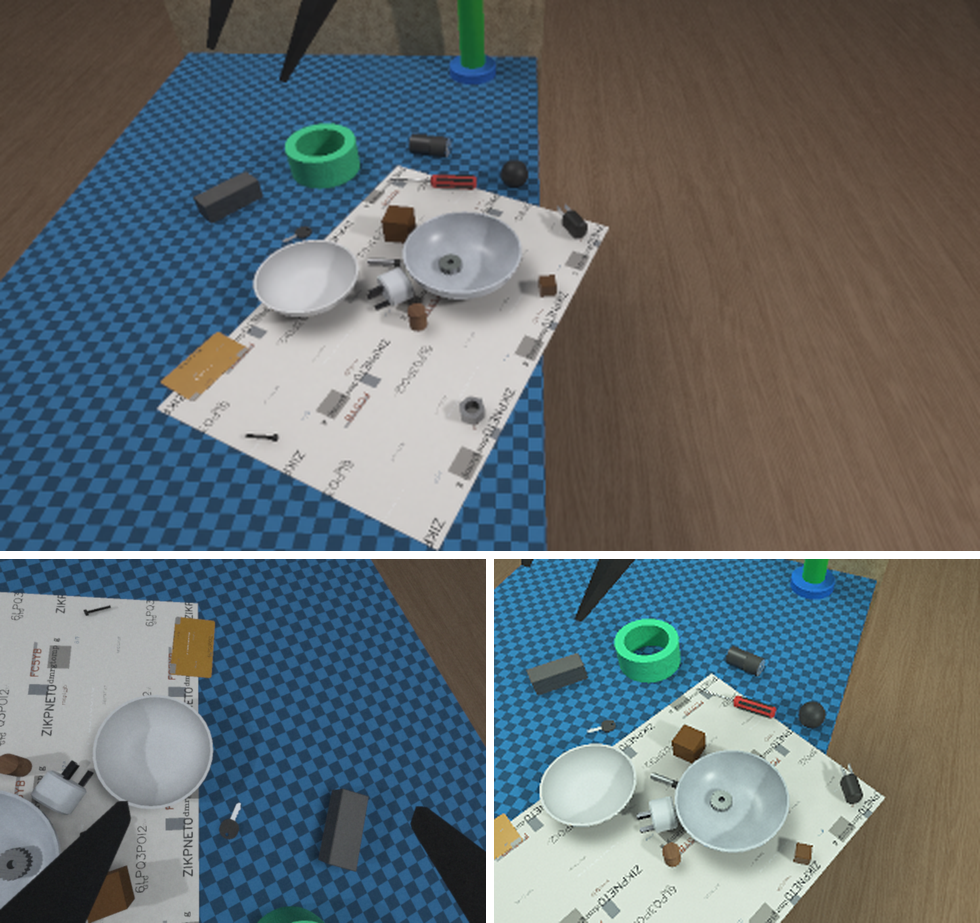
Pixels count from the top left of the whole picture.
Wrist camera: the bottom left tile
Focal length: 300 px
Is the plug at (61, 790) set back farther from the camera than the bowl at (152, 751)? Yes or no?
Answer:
No
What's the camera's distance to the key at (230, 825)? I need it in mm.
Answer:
In this image, the depth of the key at (230, 825) is roughly 357mm.
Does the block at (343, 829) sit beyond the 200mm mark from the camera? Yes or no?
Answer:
Yes
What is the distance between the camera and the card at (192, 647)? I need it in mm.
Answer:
The card at (192, 647) has a depth from the camera of 404mm.
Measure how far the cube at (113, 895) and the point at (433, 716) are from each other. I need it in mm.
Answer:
From the cube at (113, 895) to the point at (433, 716) it is 461mm.
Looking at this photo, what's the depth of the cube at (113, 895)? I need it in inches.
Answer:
In camera coordinates, the cube at (113, 895) has a depth of 12in.
